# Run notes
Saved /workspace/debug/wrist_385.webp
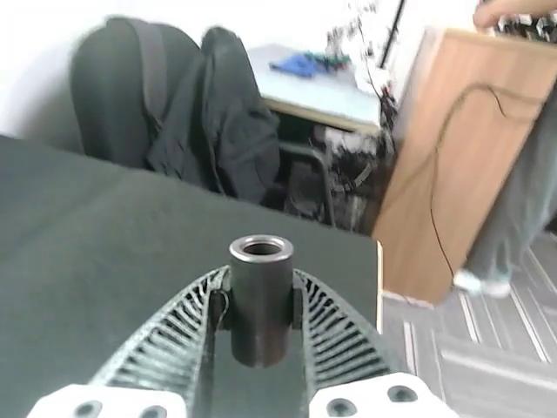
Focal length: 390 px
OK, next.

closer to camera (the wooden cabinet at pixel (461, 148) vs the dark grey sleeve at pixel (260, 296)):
The dark grey sleeve.
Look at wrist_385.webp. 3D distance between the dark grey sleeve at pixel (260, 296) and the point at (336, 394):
5cm.
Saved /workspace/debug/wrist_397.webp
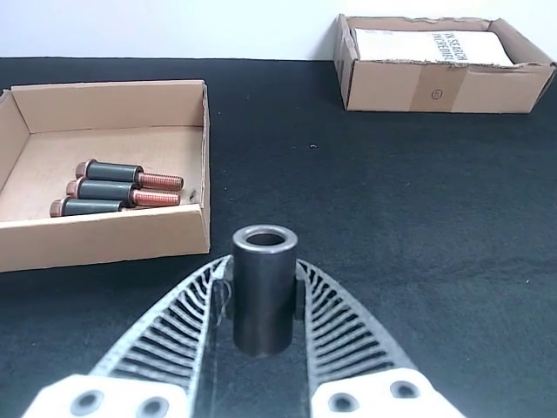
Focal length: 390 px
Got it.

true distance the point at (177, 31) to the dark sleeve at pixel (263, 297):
40cm.
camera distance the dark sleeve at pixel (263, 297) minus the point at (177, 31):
-32cm.
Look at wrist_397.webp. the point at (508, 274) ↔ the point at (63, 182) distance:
33cm.
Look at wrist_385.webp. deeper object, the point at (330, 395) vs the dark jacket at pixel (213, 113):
The dark jacket at pixel (213, 113).
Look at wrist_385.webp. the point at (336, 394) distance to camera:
7cm.
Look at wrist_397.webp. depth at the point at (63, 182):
31cm.
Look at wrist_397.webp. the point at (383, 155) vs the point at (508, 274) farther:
The point at (383, 155).
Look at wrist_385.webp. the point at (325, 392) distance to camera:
7cm.
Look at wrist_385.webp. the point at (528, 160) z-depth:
119cm.
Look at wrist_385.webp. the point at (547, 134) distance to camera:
111cm.
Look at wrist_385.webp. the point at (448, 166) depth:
110cm.
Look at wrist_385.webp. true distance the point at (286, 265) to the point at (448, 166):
110cm.
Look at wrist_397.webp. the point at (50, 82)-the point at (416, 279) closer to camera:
The point at (416, 279).
